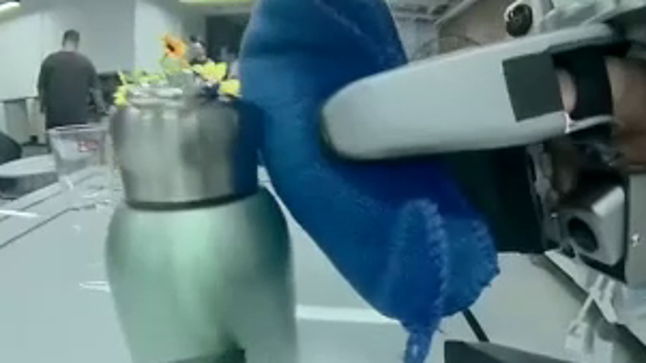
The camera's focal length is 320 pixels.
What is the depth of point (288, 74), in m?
0.118
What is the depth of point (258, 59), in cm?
11.9
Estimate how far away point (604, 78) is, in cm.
10.8
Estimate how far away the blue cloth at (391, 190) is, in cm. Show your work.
Physical size ≈ 5.9 cm
Opposite edges: (304, 230), (444, 167)
Apparent size = √((444 - 304)² + (230 - 167)²) = 154 px
Depth = focal length × physical size / apparent size = 320 × 5.9 / 154 = 12.3 cm
